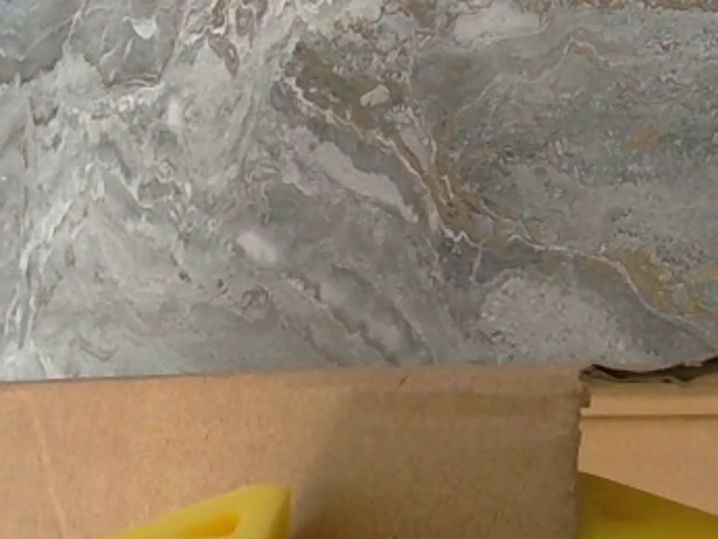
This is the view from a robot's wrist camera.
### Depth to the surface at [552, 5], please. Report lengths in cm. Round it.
It's roughly 27 centimeters from the lens.

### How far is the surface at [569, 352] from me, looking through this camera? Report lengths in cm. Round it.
About 26 centimeters.

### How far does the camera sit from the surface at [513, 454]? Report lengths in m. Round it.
0.07 meters.

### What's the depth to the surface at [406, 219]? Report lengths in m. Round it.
Maybe 0.32 meters.

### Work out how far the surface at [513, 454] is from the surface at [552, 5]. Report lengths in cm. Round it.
Around 23 centimeters, point to point.

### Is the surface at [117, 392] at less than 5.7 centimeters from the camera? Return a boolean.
false

